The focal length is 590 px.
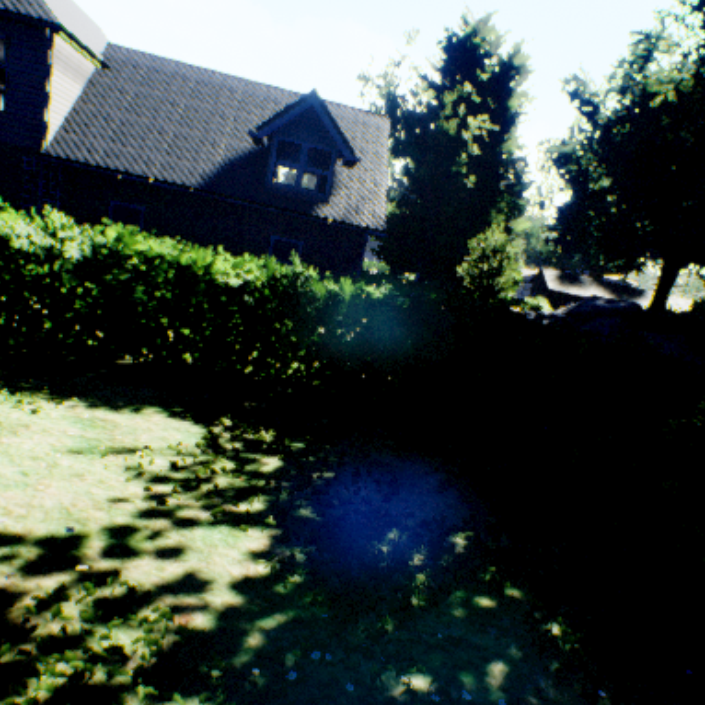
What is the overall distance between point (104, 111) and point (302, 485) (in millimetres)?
17832

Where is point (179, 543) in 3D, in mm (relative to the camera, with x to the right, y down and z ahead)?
(-1617, 1804, 5450)

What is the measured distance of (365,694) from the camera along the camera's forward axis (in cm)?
397

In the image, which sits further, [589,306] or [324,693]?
[589,306]

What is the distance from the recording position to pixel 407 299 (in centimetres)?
1047

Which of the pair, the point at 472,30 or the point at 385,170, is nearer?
the point at 385,170

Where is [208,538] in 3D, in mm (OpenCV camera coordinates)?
(-1390, 1817, 5645)

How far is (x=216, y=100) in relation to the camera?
22243 mm

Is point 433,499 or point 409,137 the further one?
point 409,137

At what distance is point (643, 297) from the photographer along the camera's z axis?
69227mm

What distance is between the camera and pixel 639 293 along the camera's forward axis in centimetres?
7009

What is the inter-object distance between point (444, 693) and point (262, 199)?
56.7 ft

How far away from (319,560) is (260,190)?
16.0 meters

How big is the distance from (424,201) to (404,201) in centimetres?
186

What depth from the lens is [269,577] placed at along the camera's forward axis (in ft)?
17.0

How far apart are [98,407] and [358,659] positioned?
584cm

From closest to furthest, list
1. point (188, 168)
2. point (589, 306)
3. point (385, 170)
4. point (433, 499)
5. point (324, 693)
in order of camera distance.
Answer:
point (324, 693) < point (433, 499) < point (188, 168) < point (385, 170) < point (589, 306)

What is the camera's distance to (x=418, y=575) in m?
5.61

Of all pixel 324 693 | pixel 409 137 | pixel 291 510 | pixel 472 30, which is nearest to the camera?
pixel 324 693

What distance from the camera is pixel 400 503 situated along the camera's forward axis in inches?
289

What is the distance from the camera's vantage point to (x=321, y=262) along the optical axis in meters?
20.1

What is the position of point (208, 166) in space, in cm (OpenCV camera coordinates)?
(-458, -592, 1981)

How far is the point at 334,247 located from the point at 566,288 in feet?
176
